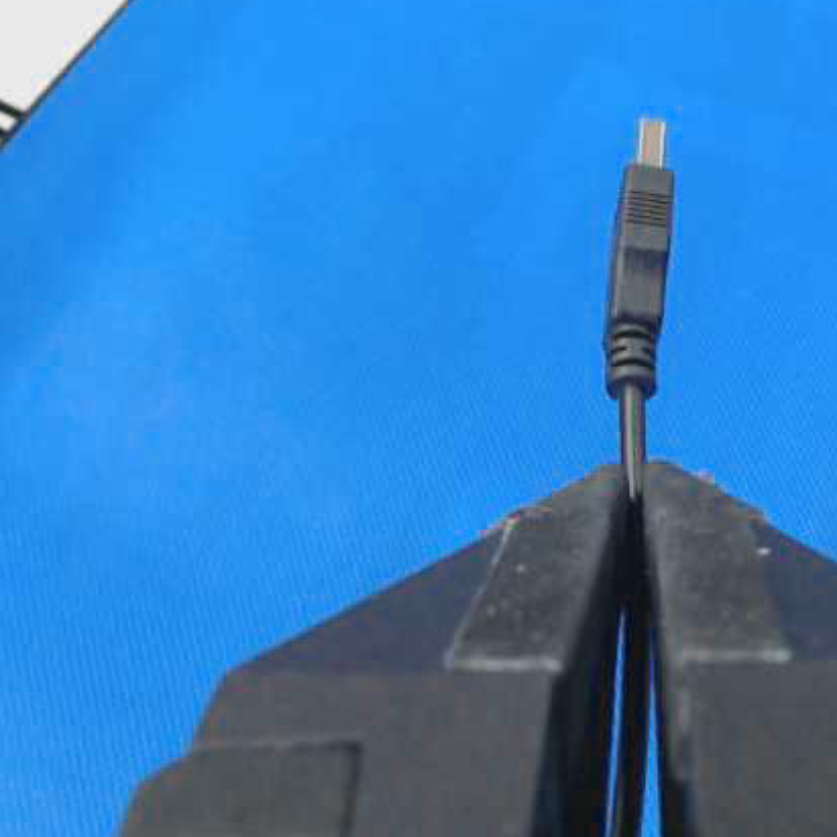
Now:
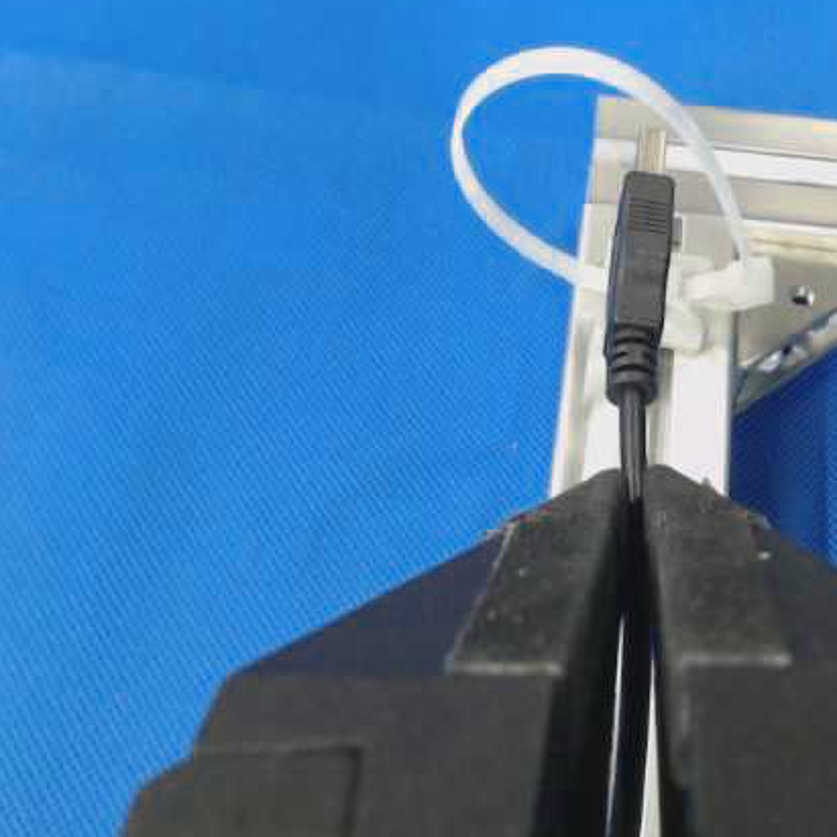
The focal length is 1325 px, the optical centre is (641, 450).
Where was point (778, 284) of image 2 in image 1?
out of view
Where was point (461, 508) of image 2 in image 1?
out of view
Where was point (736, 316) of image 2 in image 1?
out of view
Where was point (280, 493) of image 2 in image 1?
out of view
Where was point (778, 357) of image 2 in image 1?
out of view
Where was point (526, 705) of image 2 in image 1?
on the gripper
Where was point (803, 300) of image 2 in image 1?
out of view
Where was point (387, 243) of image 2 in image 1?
out of view
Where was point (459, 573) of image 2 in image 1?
on the gripper
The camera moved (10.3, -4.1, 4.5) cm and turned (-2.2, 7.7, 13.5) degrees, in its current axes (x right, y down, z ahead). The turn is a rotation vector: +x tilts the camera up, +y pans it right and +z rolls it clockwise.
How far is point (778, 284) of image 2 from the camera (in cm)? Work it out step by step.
Same point in image 1: out of view, so can't triangulate
Depth by eye: about 23.5 cm
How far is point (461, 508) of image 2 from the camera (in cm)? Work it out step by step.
Same point in image 1: out of view, so can't triangulate
Depth by eye: about 23.7 cm
